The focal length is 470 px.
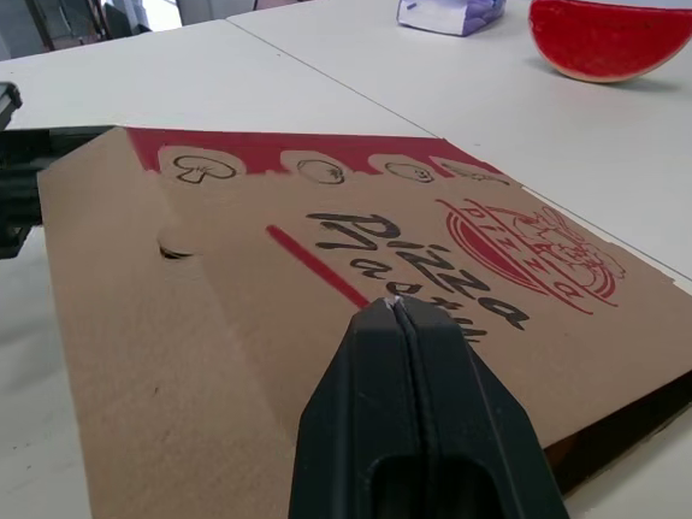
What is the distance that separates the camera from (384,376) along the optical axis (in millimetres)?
68

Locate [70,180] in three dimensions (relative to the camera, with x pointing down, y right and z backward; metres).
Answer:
(-0.028, -0.097, -0.167)

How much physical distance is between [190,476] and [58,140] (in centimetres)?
17.7

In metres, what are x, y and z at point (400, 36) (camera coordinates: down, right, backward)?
(-0.262, 0.064, -0.553)

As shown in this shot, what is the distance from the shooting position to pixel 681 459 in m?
0.168

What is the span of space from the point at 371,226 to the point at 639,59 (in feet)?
1.212

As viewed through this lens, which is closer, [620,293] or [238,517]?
[238,517]

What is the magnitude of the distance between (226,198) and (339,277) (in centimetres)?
5.2

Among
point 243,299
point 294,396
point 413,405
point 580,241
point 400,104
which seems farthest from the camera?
point 400,104

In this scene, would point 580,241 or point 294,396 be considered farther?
point 580,241

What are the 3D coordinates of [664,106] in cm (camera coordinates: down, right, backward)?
(-13.4, 28.0, -40.3)

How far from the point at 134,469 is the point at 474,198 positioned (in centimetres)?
17.4

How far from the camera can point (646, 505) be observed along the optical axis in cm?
15.7

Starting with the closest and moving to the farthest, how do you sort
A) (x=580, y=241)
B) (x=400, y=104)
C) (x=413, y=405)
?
(x=413, y=405) < (x=580, y=241) < (x=400, y=104)

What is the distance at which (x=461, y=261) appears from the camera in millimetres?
159

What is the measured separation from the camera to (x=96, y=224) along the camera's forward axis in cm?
14.5

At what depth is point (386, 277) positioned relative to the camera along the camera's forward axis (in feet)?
0.454

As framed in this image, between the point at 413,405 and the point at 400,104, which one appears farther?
the point at 400,104

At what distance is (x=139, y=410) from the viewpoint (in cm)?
9.5

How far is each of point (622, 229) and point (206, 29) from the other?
0.557m

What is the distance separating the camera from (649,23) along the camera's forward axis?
381 mm

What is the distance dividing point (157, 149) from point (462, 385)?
0.495 ft

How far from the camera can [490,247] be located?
0.573 feet
